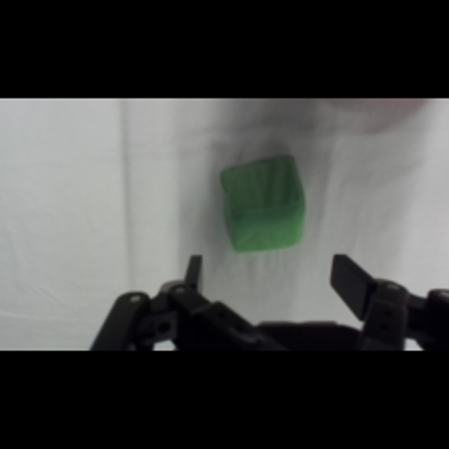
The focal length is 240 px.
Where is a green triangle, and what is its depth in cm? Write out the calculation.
Position in the image: (263, 203)
Edges: (255, 160), (273, 249)
Apparent span = √((273 - 255)² + (249 - 160)²) = 91 px
Physical span ≈ 9.7 cm
Depth = focal length · physical span / apparent span = 240 · 9.7 / 91 = 25.6 cm
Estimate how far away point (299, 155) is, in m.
0.265
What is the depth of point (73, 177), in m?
0.283
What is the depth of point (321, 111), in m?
0.253
